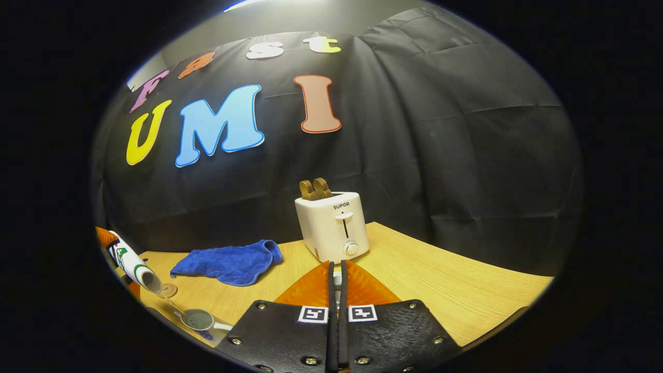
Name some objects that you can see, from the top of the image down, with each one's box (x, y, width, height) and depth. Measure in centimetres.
- colorful letter cutout: [294, 75, 48, 58]; 59.4 cm
- colorful letter cutout: [176, 84, 88, 83]; 47.2 cm
- white toaster: [295, 192, 74, 71]; 33.1 cm
- blue cloth: [170, 240, 113, 46]; 33.5 cm

